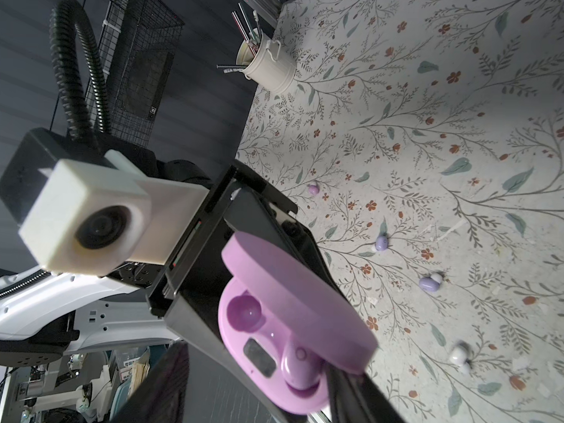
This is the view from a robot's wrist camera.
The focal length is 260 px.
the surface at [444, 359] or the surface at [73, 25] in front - The surface at [73, 25].
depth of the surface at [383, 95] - 46 centimetres.
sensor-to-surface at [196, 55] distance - 67 centimetres.
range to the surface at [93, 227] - 8 centimetres.
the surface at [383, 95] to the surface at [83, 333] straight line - 60 centimetres.
